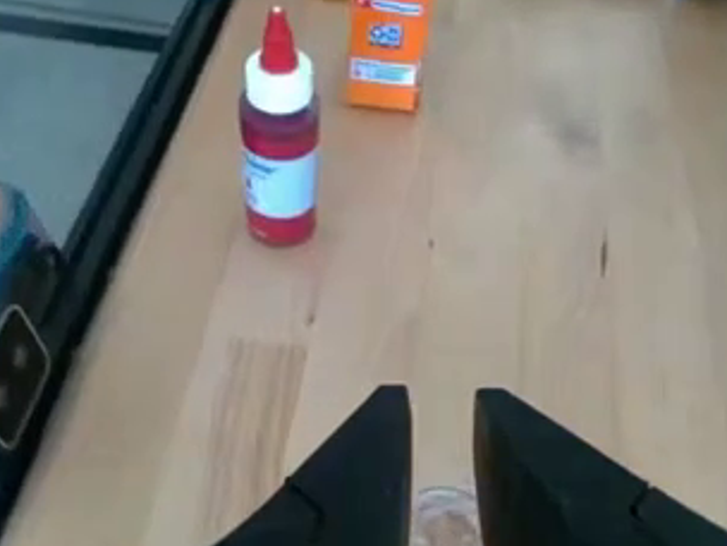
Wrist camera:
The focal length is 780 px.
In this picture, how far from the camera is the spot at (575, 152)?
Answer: around 44.3 cm
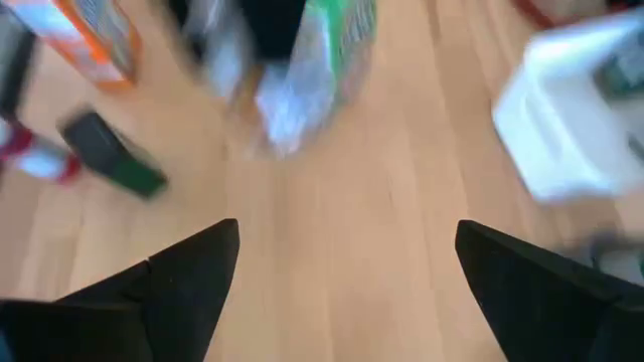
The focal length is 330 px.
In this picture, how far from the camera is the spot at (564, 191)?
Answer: around 28.1 cm
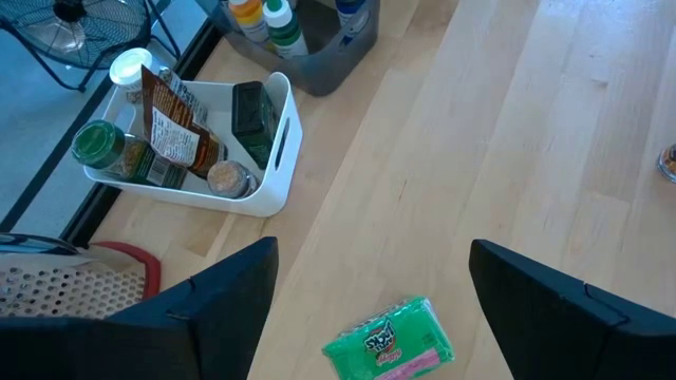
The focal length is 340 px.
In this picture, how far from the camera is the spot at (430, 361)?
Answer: around 20.3 cm
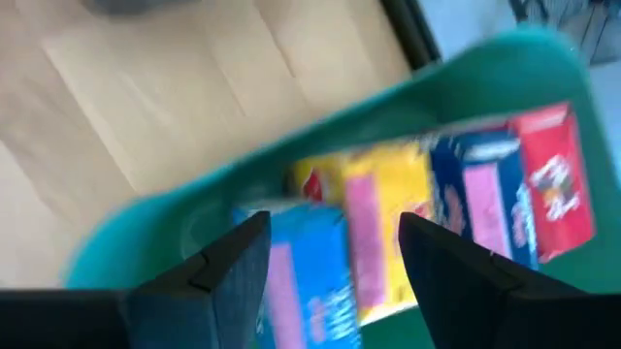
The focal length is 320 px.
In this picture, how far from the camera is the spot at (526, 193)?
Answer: around 14.7 cm
